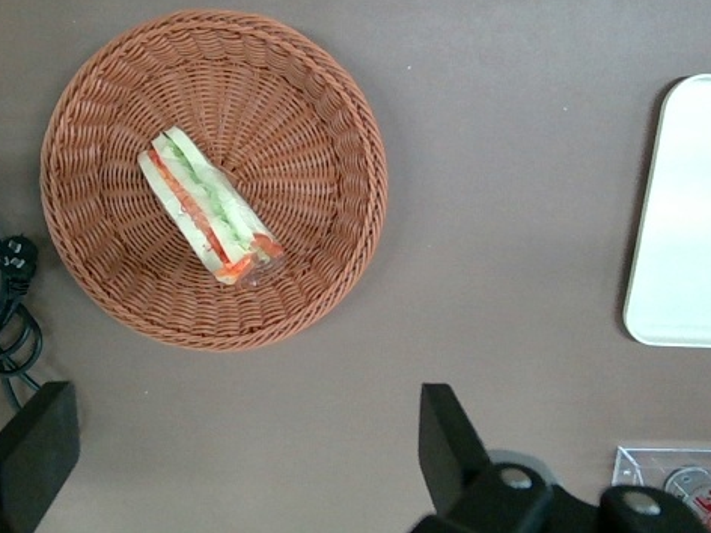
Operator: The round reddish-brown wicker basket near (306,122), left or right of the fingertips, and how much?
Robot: 2 centimeters to the right
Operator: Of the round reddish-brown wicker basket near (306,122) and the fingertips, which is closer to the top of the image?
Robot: the round reddish-brown wicker basket near (306,122)
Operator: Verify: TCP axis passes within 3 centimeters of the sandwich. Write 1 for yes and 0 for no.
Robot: 0
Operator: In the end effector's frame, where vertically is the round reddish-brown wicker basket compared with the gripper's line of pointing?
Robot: 6 centimeters up
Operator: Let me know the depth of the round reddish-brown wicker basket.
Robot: 53 centimeters
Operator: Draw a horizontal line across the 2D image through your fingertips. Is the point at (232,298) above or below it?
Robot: above
